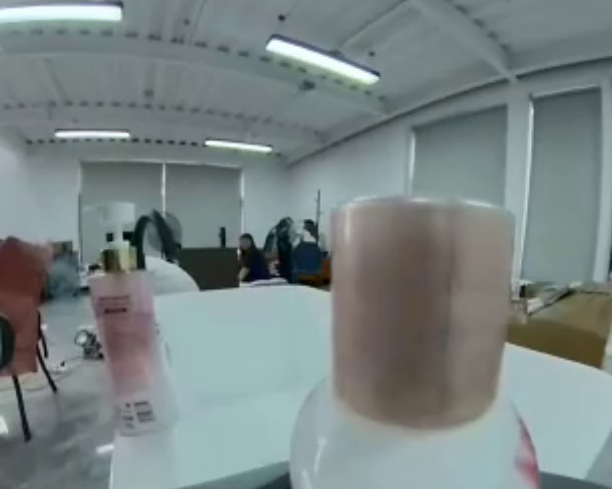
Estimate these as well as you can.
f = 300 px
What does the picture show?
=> A wide-angle view of a bright room with bottles at a white table in front and people, fans and covered windows behind.
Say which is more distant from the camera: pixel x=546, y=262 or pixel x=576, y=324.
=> pixel x=546, y=262
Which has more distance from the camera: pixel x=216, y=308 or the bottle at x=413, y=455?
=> pixel x=216, y=308
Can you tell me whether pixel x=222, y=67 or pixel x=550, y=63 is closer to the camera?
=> pixel x=550, y=63
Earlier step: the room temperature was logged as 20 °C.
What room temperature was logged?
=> 20 °C
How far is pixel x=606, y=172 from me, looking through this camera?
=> 6.5 feet
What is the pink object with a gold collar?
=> It is a pink bottle with a white top.
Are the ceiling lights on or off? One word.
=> On
